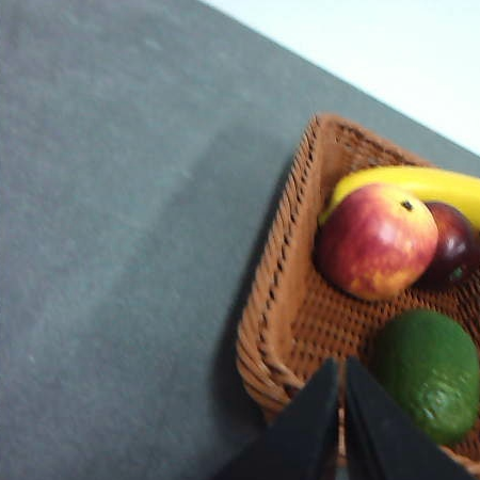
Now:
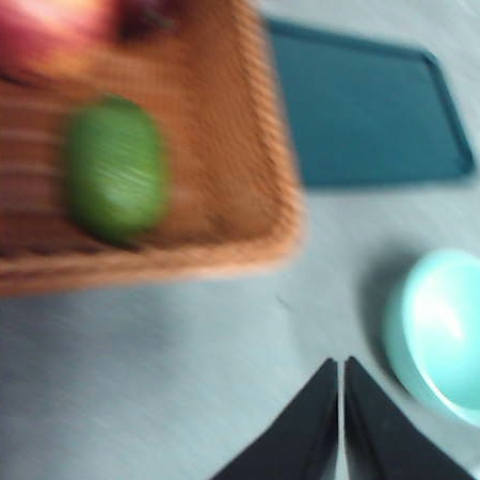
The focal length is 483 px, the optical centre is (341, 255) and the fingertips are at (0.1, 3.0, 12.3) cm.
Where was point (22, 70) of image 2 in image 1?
[365, 283]
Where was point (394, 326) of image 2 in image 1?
out of view
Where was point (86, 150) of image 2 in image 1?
[410, 345]
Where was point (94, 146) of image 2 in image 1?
[417, 341]
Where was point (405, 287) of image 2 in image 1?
out of view
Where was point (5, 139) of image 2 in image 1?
[324, 329]
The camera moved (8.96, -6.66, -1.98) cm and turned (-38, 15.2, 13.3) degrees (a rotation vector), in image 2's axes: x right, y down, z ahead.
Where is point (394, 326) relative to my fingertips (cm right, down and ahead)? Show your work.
In image 1: out of view, so can't triangulate
Depth by eye ≈ 34.0 cm
Right of the camera = (x − centre x) × depth / focal length = (394 − 341) × 34.0 / 483 = 3.7 cm
Down from the camera = (y − centre y) × depth / focal length = (326 − 255) × 34.0 / 483 = 5.0 cm
Offset = (right, down, depth) − fingertips = (3.7, 5.0, 34.0) − (0.1, 3.0, 12.3) = (3.6, 2.0, 21.7) cm
Between the fingers? no
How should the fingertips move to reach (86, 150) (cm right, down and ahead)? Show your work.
In image 1: (410, 345)
Lens distortion: small
Without the rotation = (410, 345) rotated by (38, -15.2, -13.3) degrees = (257, 1)
Shift in x = 257 − 86 = 171 px
Pixels from centre = 257 − 341 = -84 px
Depth = (focal length × move right − pixels from centre × move ahead) / shift = (483 × 8.96 − (-84) × (-1.98)) / 171 = (4327.68 − 166.32) / 171 = 4161.36 / 171 = 24.3 cm
Right of the camera ≈ -12.7 cm
Down from the camera ≈ -5.2 cm
Offset = (right, down, depth) − fingertips = (-12.7, -5.2, 24.3) − (0.1, 3.0, 12.3) = (-12.8, -8.2, 12.0) cm
Between the fingers? no
